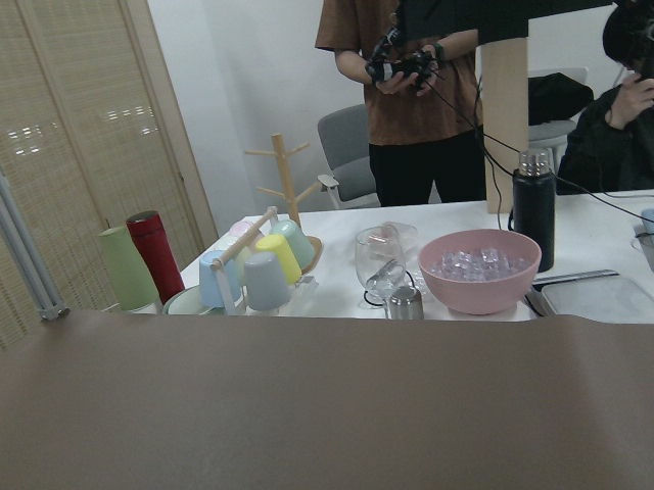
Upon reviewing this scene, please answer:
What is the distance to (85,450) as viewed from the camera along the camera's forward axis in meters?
0.544

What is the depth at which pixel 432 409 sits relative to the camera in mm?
502

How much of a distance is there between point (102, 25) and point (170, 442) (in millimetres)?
1640

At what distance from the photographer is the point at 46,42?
146.7 cm

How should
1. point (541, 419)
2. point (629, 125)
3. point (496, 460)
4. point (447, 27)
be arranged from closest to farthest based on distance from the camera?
point (496, 460) < point (541, 419) < point (447, 27) < point (629, 125)

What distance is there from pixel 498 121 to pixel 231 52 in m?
1.909

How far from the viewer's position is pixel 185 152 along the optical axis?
212.7 cm

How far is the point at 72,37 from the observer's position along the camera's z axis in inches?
61.19

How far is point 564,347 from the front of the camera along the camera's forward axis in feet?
1.786

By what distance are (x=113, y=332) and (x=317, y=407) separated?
41.5cm

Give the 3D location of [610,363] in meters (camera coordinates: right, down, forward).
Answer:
(0.304, 0.125, 0.508)

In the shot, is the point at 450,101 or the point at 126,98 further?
the point at 126,98

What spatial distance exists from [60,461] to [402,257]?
50.0 cm

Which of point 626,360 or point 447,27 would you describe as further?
point 447,27

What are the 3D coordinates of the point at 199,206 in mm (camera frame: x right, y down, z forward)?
(-591, -190, 2195)

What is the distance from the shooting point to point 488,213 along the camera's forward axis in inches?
46.17

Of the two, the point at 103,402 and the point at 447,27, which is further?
the point at 447,27

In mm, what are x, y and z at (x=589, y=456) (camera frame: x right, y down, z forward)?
(230, 184, 416)

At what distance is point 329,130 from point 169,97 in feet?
2.368

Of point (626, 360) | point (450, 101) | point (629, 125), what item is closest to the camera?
point (626, 360)

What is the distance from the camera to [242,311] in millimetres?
836

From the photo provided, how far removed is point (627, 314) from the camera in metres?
0.677

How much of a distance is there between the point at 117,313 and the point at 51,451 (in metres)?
0.311
